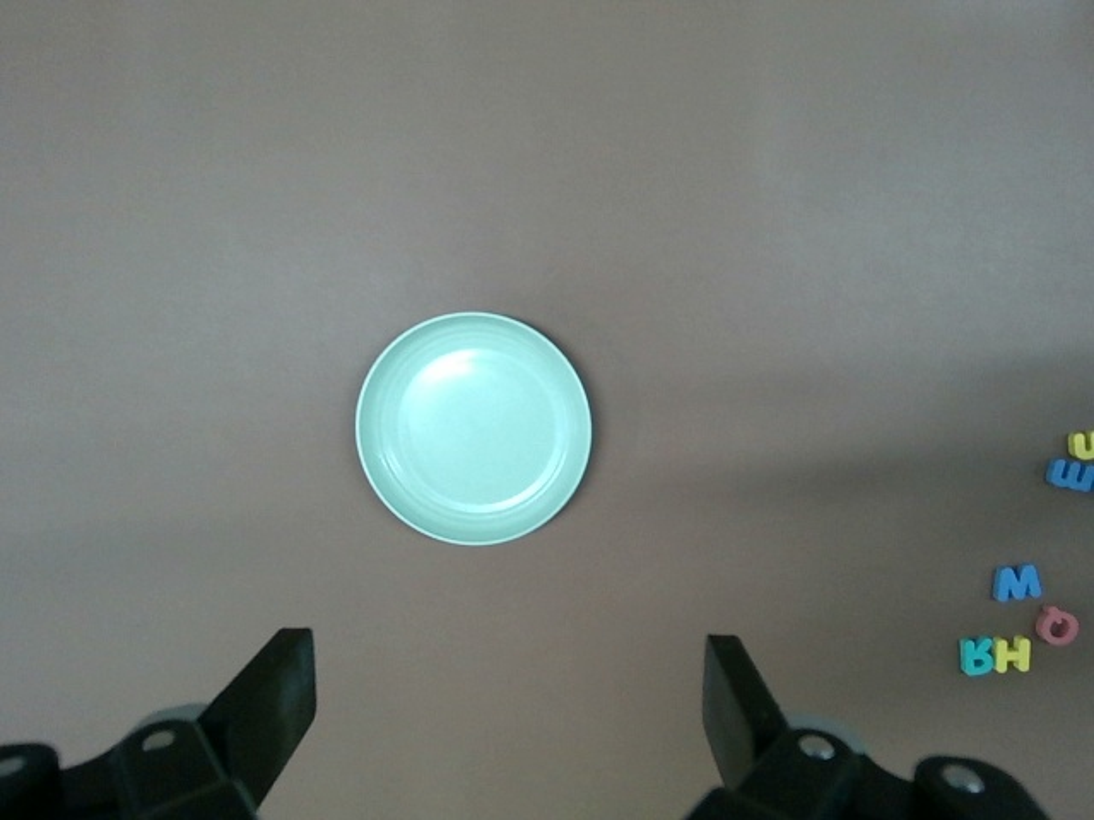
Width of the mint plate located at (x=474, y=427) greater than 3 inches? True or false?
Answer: true
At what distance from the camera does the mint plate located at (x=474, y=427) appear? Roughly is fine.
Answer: About 0.58 metres.
